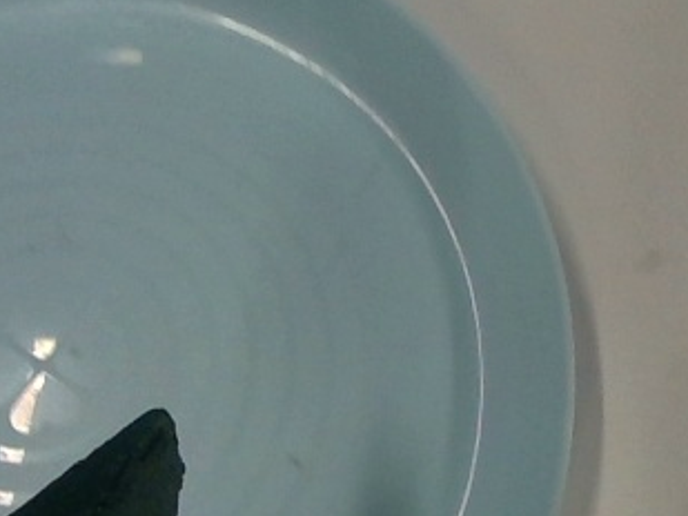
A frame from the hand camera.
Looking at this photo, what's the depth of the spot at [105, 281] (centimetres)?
17.4 centimeters
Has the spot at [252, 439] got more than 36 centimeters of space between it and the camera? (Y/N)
N
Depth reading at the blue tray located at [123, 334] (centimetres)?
17.0 centimeters
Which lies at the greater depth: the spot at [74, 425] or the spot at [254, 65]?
the spot at [254, 65]
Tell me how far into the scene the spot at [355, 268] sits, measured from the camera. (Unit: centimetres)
17.4 centimeters
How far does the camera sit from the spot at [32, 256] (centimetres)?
17.7 centimeters
